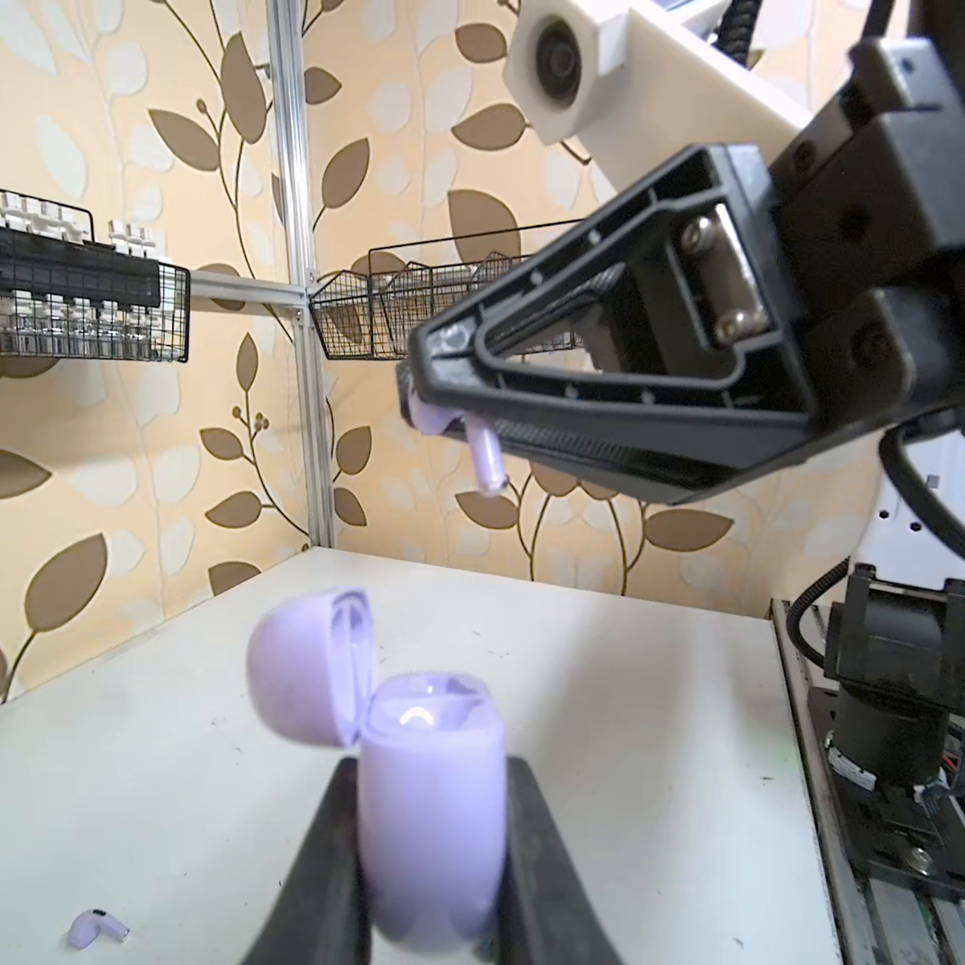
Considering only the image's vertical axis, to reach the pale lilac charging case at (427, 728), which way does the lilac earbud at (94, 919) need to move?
Up
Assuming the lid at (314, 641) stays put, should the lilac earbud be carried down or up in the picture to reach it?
Up
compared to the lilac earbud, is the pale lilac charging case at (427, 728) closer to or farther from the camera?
Closer
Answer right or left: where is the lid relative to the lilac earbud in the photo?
Right
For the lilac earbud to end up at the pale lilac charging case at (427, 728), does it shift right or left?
Right
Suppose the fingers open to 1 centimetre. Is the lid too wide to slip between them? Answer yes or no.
Yes
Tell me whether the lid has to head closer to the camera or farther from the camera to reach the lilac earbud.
Farther
